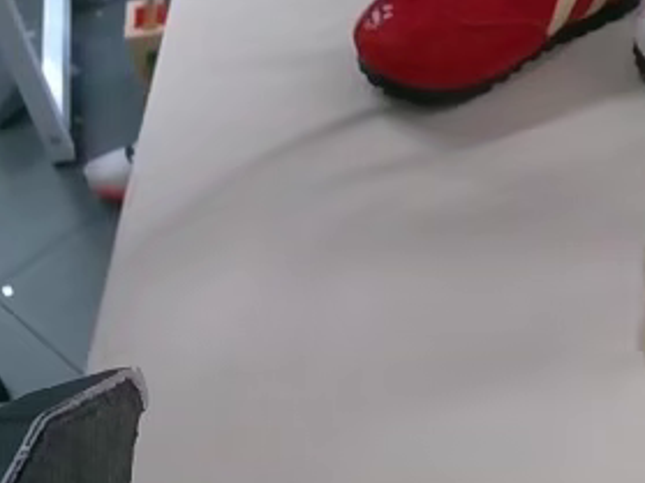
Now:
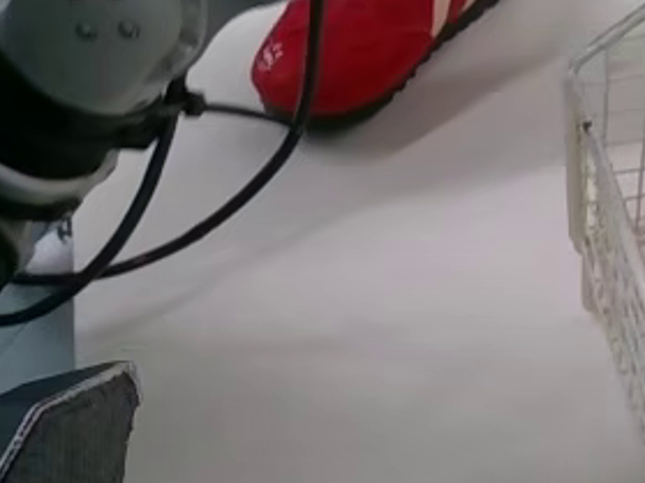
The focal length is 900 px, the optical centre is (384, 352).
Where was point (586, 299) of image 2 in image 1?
[643, 341]
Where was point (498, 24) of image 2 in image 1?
[619, 38]
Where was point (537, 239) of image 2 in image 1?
[609, 266]
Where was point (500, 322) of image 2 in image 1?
[551, 343]
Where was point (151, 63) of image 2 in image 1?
moved
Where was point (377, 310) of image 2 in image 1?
[426, 301]
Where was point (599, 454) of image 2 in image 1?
out of view
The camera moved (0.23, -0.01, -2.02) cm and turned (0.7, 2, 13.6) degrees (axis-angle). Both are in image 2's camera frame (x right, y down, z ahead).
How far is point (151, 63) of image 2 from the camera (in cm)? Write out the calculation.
In image 1: it moved, so can't triangulate
Depth ≈ 24.0 cm
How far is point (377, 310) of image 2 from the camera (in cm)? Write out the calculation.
In image 1: (426, 301)
Lens distortion: small
Without the rotation = (426, 301) rotated by (-0.7, -2, -13.6) degrees = (383, 307)
Parallax in x = 383 − 377 = 6 px, too small to triangulate
Depth ≈ 35.8 cm
